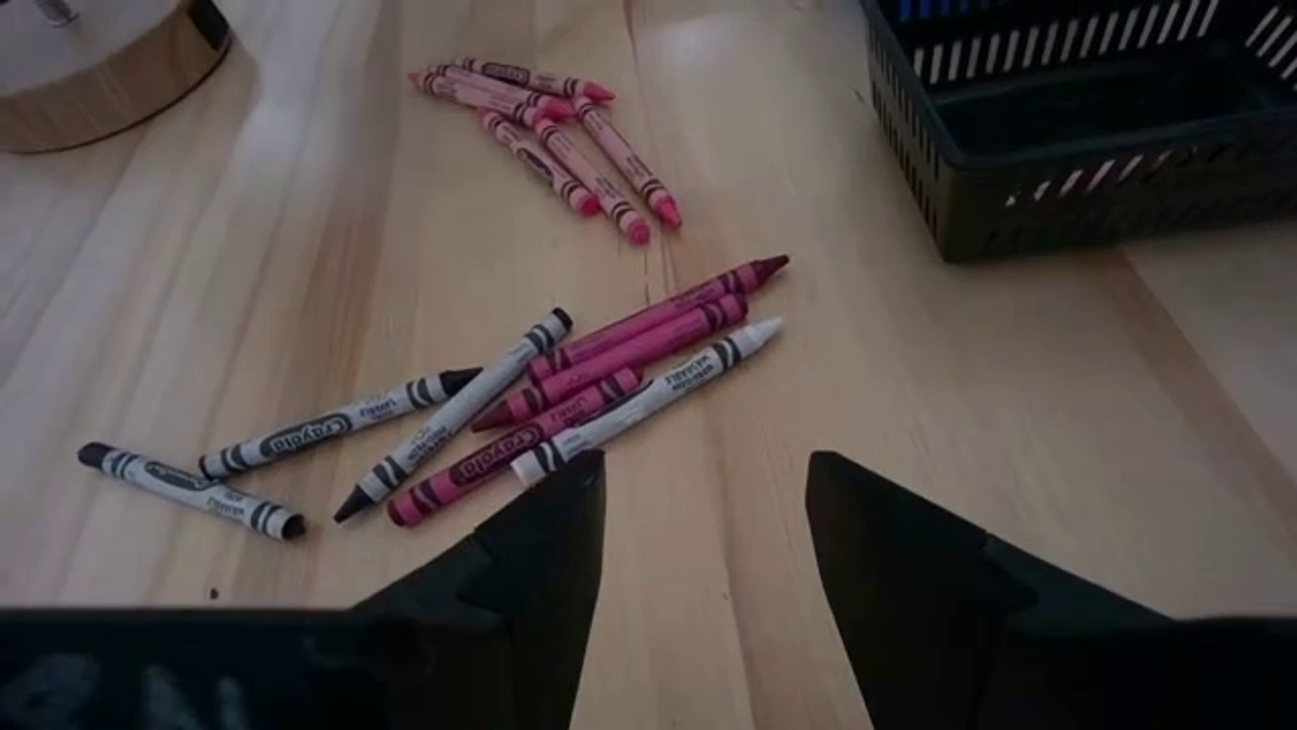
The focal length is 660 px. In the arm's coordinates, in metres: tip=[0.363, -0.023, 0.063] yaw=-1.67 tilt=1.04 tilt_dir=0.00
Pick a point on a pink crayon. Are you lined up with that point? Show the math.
Pink crayon: pixel (704, 321)
Going straight down, the gripper lands at: (738, 615)
Gap right in the image ~ -0.003 m
Gap up in the image ~ 0.086 m
Image right, in the arm's axes = (cos(yaw), sin(yaw)) = (cos(-1.67), sin(-1.67)) = (-0.099, -0.995)
Image up, in the arm's axes = (-sin(yaw), cos(yaw)) = (0.995, -0.099)
Move = gap right * image right + gap up * image up = -0.003 * (-0.099, -0.995) + 0.086 * (0.995, -0.099) = (0.086, -0.006) m
New position = tip + move = (0.363, -0.023) + (0.086, -0.006) = (0.449, -0.029) m
Distance to move = sqrt(0.086**2 + (-0.006)**2) = 0.086 m
Lined up (within 0.02 m)? 0.086 >= 0.02, so no
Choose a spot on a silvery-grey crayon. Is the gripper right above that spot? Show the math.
Silvery-grey crayon: pixel (416, 449)
Going straight down, the gripper lands at: (738, 615)
Gap right in the image ~ -0.090 m
Gap up in the image ~ 0.049 m
Image right, in the arm's axes = (cos(yaw), sin(yaw)) = (cos(-1.67), sin(-1.67)) = (-0.099, -0.995)
Image up, in the arm's axes = (-sin(yaw), cos(yaw)) = (0.995, -0.099)
Move = gap right * image right + gap up * image up = -0.090 * (-0.099, -0.995) + 0.049 * (0.995, -0.099) = (0.058, 0.085) m
New position = tip + move = (0.363, -0.023) + (0.058, 0.085) = (0.421, 0.062) m
Distance to move = sqrt(0.058**2 + 0.085**2) = 0.103 m
Lined up (within 0.02 m)? 0.103 >= 0.02, so no
